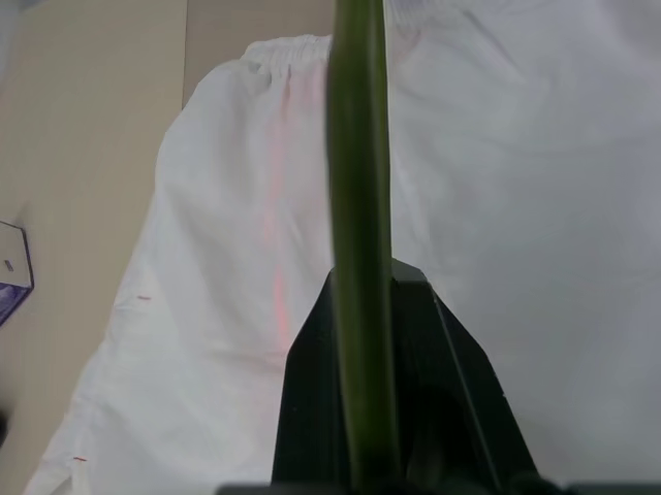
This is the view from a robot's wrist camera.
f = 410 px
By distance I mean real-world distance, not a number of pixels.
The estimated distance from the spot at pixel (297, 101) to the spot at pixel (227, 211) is 0.082 m.
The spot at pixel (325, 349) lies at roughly 0.068 m from the camera.
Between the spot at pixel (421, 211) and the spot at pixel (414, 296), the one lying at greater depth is the spot at pixel (421, 211).
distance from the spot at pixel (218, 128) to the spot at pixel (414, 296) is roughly 0.232 m
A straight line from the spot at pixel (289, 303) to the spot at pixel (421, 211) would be 0.083 m long.
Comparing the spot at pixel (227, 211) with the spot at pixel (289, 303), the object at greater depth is the spot at pixel (227, 211).
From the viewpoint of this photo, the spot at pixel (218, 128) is 0.271 m away.
